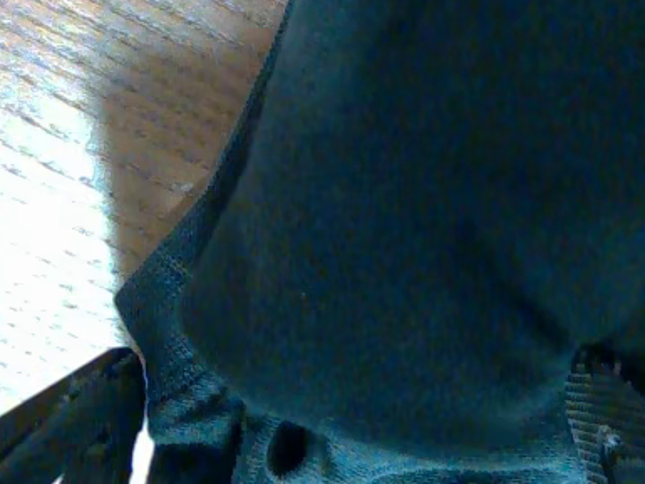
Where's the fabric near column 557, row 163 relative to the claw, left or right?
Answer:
right
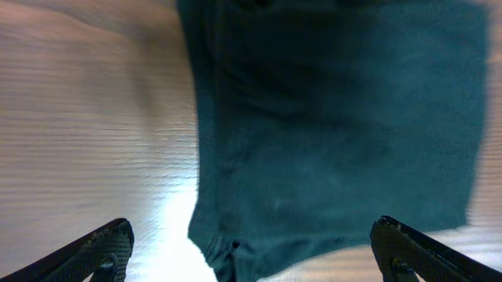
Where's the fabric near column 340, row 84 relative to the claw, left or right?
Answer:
right
